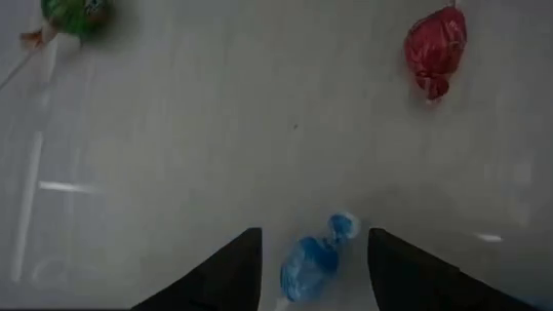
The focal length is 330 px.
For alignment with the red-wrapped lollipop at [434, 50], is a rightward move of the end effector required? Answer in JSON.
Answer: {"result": true}
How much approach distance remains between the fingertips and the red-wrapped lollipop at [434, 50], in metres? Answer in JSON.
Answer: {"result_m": 0.036}
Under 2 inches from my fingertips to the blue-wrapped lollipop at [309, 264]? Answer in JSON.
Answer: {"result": true}
